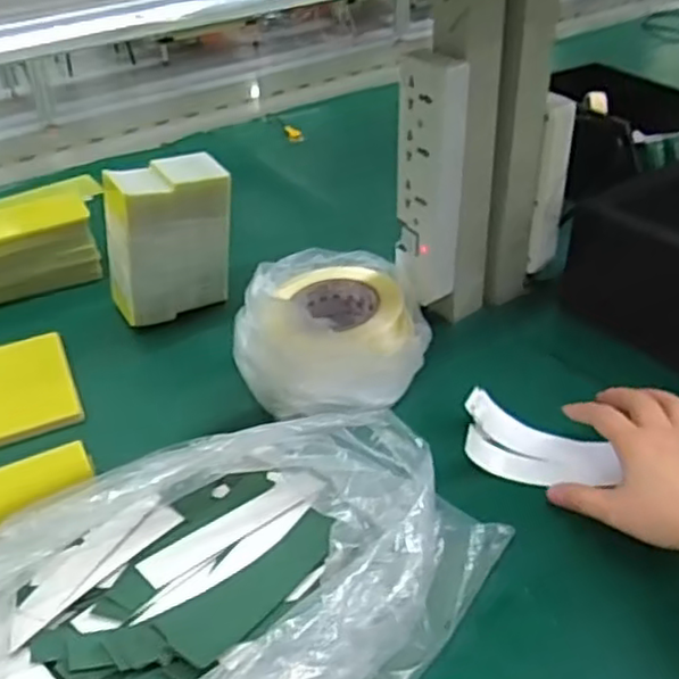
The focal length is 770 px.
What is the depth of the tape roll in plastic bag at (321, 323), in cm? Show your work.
Edges: (233, 333), (432, 333)
Real size ≈ 18.0 cm
Size in the image = 432 - 233 = 199 px
Distance from the camera = focal length × real size / size in the image = 770 × 18.0 / 199 = 69.6 cm
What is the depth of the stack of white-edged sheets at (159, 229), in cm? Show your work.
Edges: (167, 157), (166, 322)
Real size ≈ 16.8 cm
Size in the image = √((167 - 166)² + (322 - 157)²) = 165 px
Distance from the camera = focal length × real size / size in the image = 770 × 16.8 / 165 = 78.4 cm
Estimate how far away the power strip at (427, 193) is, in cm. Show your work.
Edges: (434, 52), (427, 306)
Real size ≈ 22.2 cm
Size in the image = √((434 - 427)² + (306 - 52)²) = 254 px
Distance from the camera = focal length × real size / size in the image = 770 × 22.2 / 254 = 67.3 cm
